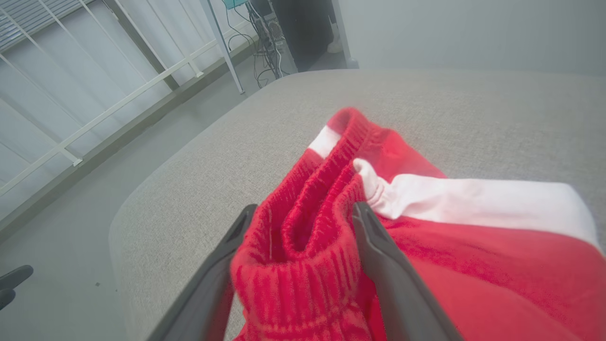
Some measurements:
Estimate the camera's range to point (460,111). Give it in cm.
Roughly 22.1 centimetres.
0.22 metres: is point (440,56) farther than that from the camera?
yes
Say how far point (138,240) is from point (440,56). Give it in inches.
My estimate is 28.1 inches.
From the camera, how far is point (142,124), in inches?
That's 60.6 inches.
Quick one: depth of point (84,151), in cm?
138.7 centimetres from the camera.
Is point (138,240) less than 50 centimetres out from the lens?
yes
